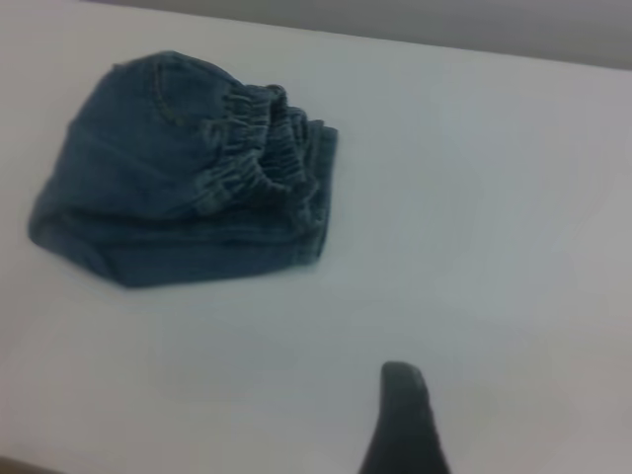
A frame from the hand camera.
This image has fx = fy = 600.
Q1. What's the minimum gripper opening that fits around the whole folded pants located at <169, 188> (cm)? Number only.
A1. 26.5

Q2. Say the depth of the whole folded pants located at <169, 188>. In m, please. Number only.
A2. 0.532

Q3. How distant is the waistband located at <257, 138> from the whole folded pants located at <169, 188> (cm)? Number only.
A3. 9.0

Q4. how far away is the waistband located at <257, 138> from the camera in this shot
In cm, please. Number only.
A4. 54.2

